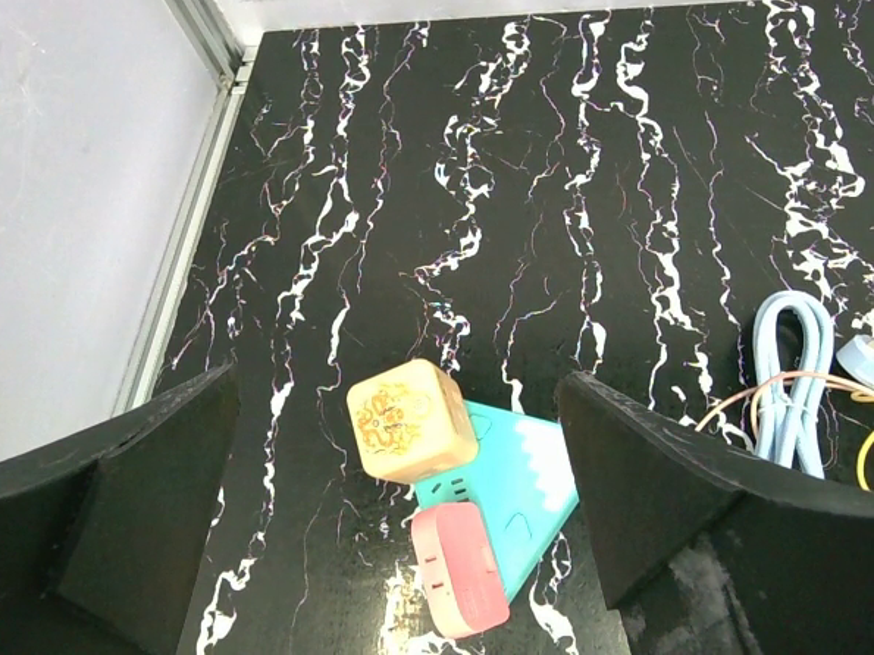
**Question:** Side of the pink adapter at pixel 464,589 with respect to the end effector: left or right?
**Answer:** right

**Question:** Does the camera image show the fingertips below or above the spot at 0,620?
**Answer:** above

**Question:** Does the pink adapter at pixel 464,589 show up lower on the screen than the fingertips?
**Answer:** yes

